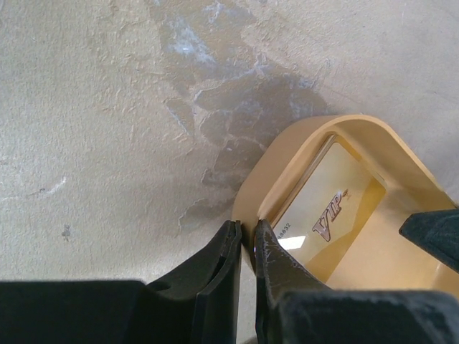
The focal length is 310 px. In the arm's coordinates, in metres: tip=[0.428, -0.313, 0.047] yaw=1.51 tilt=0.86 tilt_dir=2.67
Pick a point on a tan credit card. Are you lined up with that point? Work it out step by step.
Tan credit card: at (318, 226)
Spot straight below the gripper: (228, 215)
Offset right in the picture ≈ 0.053 m
Offset up in the picture ≈ -0.008 m
Picture right, in the arm's axes = (cos(yaw), sin(yaw)) = (cos(1.51), sin(1.51)) = (0.061, 0.998)
Picture up, in the arm's axes = (-sin(yaw), cos(yaw)) = (-0.998, 0.061)
Move = offset right · picture right + offset up · picture up = 0.053 · (0.061, 0.998) + (-0.008) · (-0.998, 0.061) = (0.011, 0.052) m
Goal = tip + move = (0.428, -0.313) + (0.011, 0.052) = (0.439, -0.261) m
Distance to move = √(0.011² + 0.052²) = 0.053 m
Lined up (within 0.02 m)? 0.053 ≥ 0.02, so no
